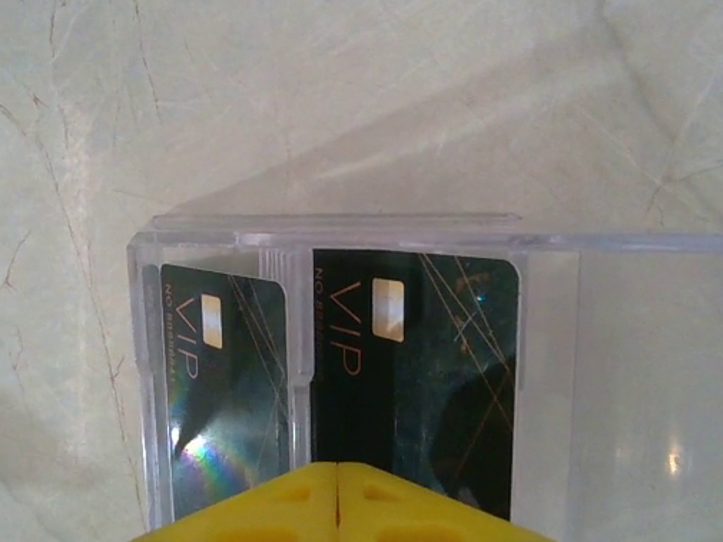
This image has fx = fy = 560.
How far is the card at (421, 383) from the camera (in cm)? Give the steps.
Real size ≈ 3.4 cm
Edge pixels: (314, 380), (514, 387)
Size in pixels = sqrt((514 - 314)^2 + (387 - 380)^2) = 200 px
Distance from the camera = focal length * real size / size in pixels = 560 * 3.4 / 200 = 9.5 cm
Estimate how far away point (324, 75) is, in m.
0.137
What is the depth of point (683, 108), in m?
0.128
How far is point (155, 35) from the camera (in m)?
0.140
